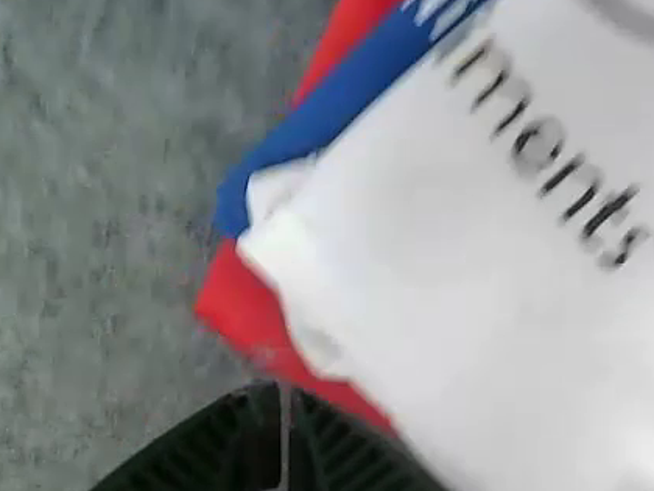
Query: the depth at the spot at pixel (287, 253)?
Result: ~166 mm.
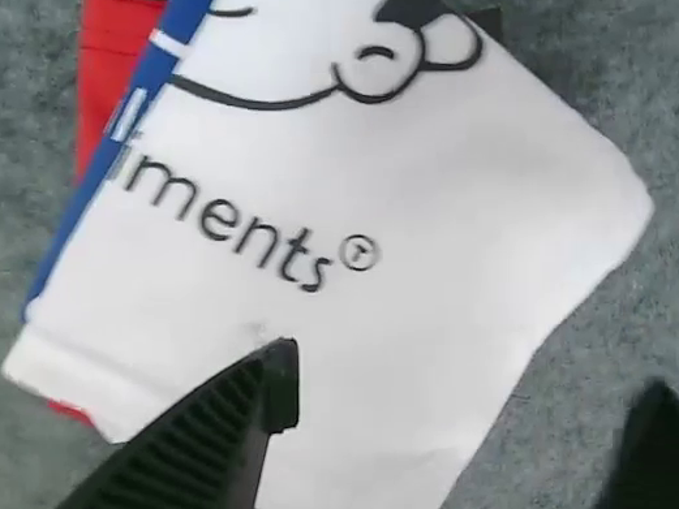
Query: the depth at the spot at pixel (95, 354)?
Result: ~178 mm.
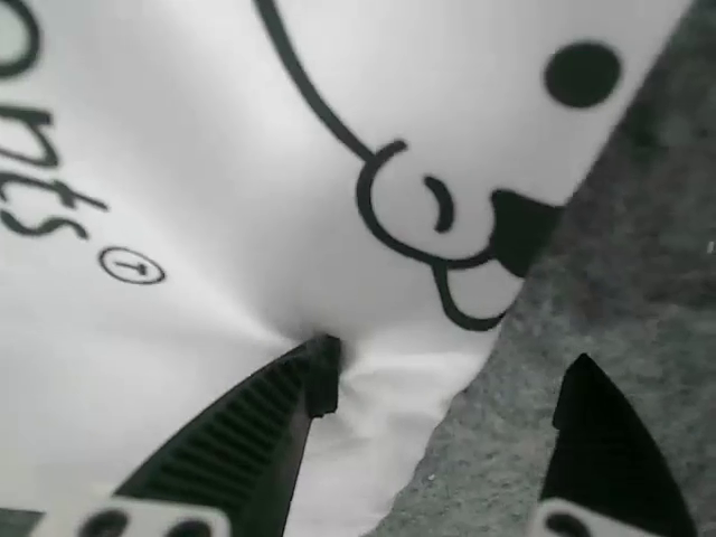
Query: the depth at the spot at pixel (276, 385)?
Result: ~107 mm.
